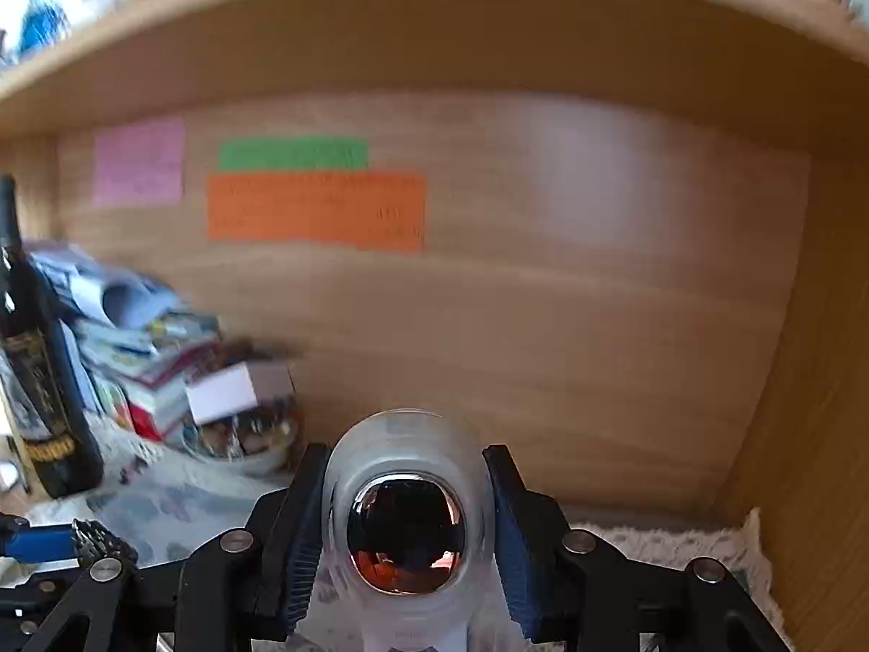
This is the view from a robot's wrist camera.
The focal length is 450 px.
<question>Can you tell me if the small white box at 241,387 is right or left of the dark wine bottle at 32,361 in this shot?</question>
<answer>right</answer>
<question>Assess: is the small white box at 241,387 narrow enough for a finger spread of 0.023 meters?</question>
<answer>no</answer>
